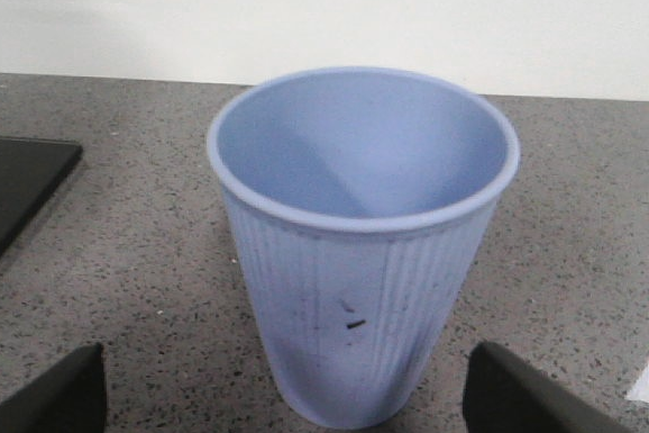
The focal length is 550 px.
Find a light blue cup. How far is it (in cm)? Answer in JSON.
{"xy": [363, 176], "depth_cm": 18.7}
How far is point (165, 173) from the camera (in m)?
0.332
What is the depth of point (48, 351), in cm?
23.1
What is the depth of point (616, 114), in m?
0.367
